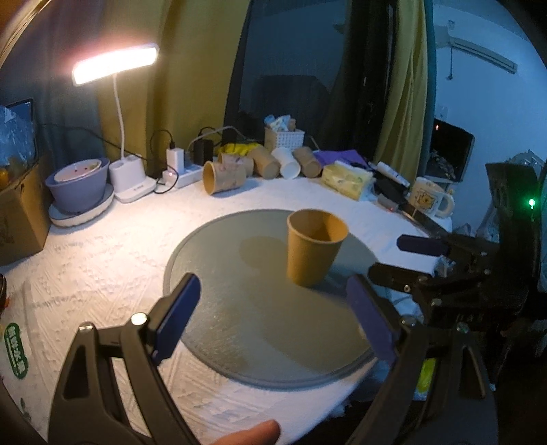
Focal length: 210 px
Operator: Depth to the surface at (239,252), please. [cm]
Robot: 30 cm.
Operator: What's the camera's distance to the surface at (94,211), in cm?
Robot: 30 cm.
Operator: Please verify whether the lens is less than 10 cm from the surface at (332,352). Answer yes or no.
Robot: No.
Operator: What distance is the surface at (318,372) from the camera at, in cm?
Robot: 16 cm.
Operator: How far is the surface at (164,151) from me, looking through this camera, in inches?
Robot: 18 in.
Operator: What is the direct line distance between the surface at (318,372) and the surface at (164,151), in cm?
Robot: 54 cm.
